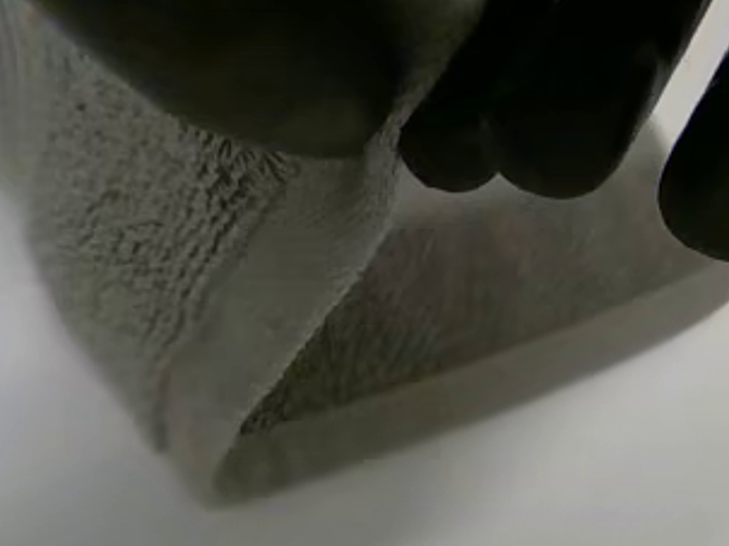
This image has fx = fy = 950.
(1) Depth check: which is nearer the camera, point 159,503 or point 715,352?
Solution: point 159,503
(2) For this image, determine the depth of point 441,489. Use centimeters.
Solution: 27.1
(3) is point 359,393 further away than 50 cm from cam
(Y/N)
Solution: N
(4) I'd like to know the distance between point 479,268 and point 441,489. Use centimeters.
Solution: 7.3
